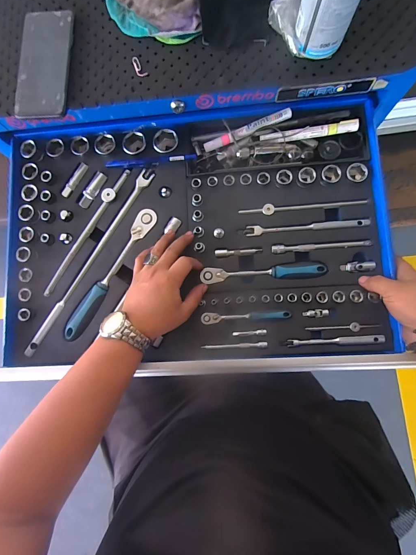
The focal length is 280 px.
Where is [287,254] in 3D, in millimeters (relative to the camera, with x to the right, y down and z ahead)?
(123, -34, 433)

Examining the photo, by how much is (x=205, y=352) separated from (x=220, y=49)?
42.8 cm

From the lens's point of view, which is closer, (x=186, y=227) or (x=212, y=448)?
(x=212, y=448)

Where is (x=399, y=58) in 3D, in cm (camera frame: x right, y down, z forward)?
(25.0, -28.6, 37.3)

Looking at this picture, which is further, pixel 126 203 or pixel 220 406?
pixel 126 203

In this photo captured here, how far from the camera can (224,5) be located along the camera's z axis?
1.247ft

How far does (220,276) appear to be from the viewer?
435mm

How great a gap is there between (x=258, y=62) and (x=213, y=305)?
34.3 cm

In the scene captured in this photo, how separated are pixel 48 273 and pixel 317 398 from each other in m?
0.483

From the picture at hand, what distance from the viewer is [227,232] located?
17.41 inches

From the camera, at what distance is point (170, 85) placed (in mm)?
387

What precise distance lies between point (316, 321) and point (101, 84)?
462mm

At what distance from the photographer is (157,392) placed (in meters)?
0.447

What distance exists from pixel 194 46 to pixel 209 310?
0.376 metres

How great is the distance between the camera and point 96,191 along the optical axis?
0.465 meters

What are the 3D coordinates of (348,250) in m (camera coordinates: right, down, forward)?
(0.213, -0.041, 0.427)

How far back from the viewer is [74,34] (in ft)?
1.349

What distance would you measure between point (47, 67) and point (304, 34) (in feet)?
1.157

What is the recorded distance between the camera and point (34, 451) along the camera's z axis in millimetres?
286

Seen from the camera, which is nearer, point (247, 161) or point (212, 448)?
point (212, 448)

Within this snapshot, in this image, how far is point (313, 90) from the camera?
40.4cm
